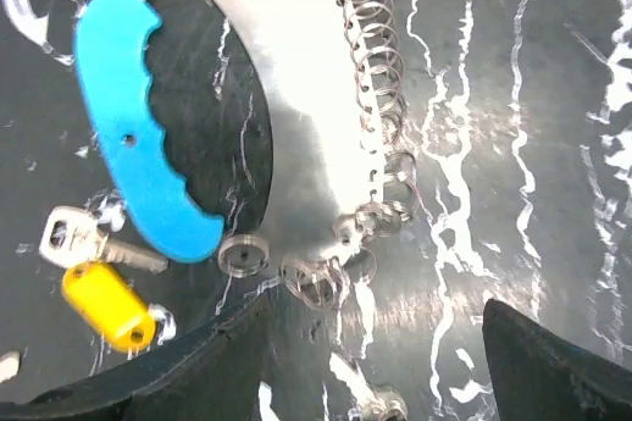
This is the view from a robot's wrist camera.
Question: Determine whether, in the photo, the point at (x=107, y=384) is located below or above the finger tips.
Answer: The point at (x=107, y=384) appears below the finger tips in the photo.

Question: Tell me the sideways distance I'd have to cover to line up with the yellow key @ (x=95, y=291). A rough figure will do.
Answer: Taken left-right from the claw, the yellow key @ (x=95, y=291) is located 13 cm left.

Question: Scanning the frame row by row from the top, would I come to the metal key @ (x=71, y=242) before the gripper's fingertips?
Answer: Yes.

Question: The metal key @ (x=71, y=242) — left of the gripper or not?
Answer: Yes

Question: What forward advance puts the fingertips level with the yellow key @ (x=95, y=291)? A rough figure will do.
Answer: Along where the gripper points, the separation between its tips and the yellow key @ (x=95, y=291) is 4 cm.

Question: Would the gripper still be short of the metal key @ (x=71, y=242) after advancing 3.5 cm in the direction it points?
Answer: Yes

